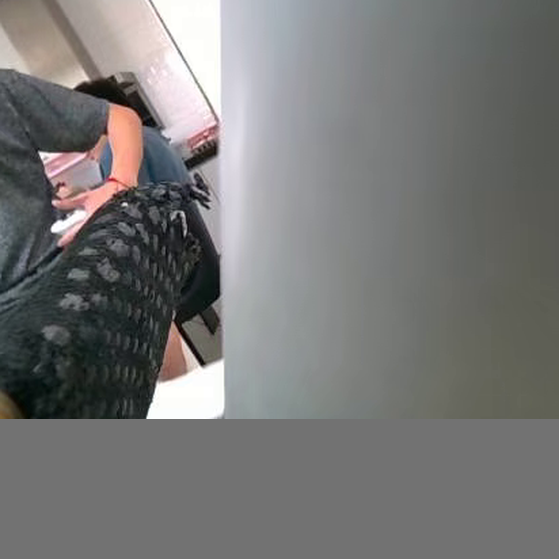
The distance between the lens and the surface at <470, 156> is 1.8 inches.
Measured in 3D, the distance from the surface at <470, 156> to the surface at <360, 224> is 1.1 inches.
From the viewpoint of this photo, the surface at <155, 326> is 2.9 inches away.
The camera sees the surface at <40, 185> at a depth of 43.9 inches.
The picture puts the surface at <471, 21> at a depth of 1.6 inches.
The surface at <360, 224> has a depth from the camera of 2.8 inches.
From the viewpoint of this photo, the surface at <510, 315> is 2.0 inches away.
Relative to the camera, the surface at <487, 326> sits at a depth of 2.0 inches.
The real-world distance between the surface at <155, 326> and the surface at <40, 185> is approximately 44.8 inches.
